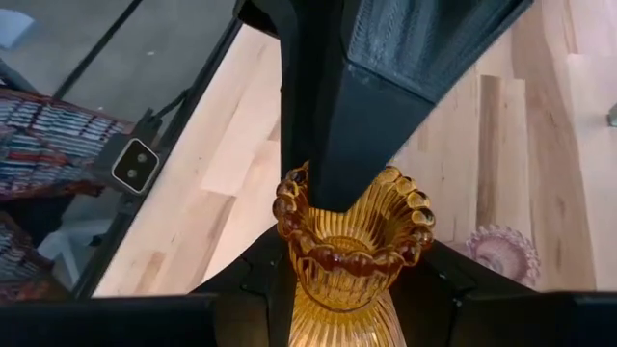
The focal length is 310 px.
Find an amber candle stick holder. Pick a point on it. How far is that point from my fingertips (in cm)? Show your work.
Where the fingertips would meet: at (344, 229), depth: about 10.9 cm
Amber candle stick holder: at (392, 226), depth: about 8.7 cm
Forward = object depth - fingertip depth = 8.7 - 10.9 = -2.2 cm
Right of the fingertips: about 1.1 cm
Down from the fingertips: about -0.5 cm
Distance = sqrt(forward^2 + right^2 + down^2) = sqrt((-2.2)^2 + 1.1^2 + (-0.5)^2) = 2.5 cm
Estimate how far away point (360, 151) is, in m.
0.075
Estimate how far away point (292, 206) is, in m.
0.083
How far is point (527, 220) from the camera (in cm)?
27.0
